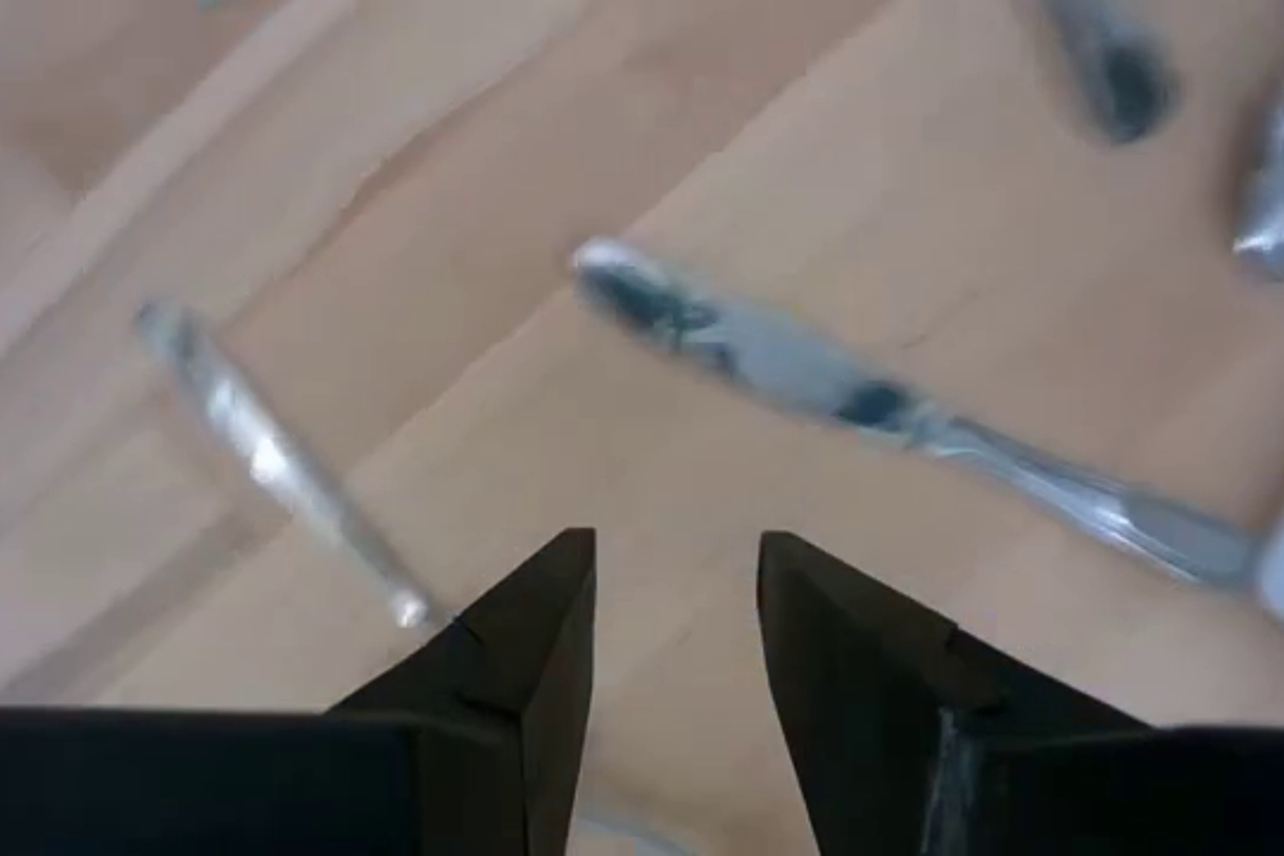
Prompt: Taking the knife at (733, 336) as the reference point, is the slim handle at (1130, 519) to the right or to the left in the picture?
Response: right

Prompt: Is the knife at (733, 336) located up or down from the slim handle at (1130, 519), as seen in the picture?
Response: up

